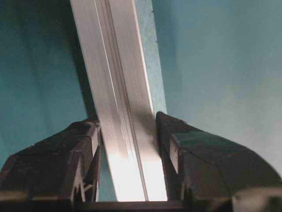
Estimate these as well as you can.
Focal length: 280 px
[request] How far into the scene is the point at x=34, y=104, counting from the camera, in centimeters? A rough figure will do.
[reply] It's 20 cm away.
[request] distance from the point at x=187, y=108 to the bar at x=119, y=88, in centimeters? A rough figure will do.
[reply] Somewhere around 8 cm.
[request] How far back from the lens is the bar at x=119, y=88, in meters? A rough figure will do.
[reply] 0.14 m from the camera.
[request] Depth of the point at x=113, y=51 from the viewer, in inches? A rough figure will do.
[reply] 6 in.
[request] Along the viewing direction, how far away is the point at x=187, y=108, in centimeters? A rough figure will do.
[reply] 21 cm, roughly.
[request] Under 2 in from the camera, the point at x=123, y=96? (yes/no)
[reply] No.
